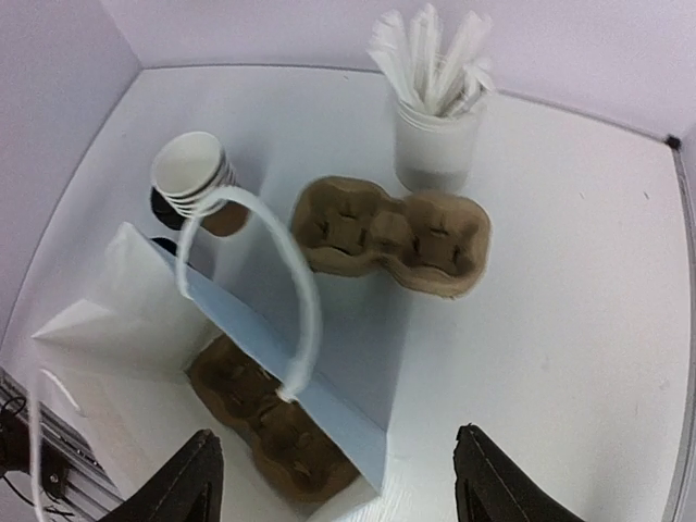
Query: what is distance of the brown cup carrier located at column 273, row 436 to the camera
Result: 36.0 cm
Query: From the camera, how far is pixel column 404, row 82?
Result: 34.6 cm
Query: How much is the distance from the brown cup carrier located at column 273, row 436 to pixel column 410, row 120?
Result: 36.2 cm
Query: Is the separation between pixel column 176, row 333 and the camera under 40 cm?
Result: Yes
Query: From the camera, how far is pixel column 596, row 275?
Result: 41.4 cm
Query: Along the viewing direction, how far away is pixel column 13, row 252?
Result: 51.0 cm
